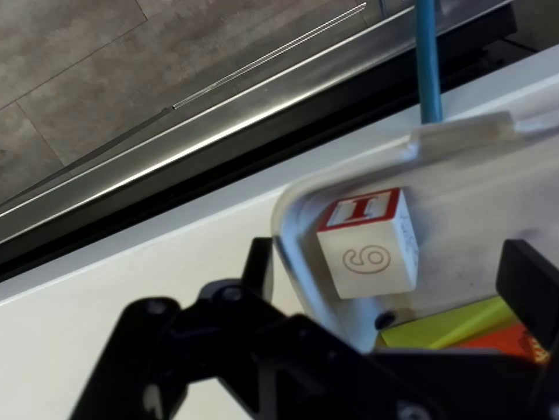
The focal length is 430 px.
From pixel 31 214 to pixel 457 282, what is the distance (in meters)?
0.280

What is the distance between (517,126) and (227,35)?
96.4cm

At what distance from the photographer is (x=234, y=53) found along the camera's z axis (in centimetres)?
103.4

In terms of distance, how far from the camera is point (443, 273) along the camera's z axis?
0.186 metres

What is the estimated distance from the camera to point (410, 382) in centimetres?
8.5

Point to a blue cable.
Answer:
[427,65]

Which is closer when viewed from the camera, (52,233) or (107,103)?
(52,233)

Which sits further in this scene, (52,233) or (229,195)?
(52,233)

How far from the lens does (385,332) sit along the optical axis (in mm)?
199

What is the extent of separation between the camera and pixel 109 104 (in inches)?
45.80

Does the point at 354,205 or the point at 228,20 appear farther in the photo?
the point at 228,20

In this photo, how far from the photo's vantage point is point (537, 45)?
201mm

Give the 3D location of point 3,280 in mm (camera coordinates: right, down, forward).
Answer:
(-214, 55, 346)

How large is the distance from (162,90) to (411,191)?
1.050 meters

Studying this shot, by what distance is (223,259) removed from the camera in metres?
0.229

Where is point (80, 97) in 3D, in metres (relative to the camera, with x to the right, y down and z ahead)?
(-0.526, -0.299, 1.171)

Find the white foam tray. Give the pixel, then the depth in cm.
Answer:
(467, 137), 15.3 cm

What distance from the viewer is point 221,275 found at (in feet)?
0.770
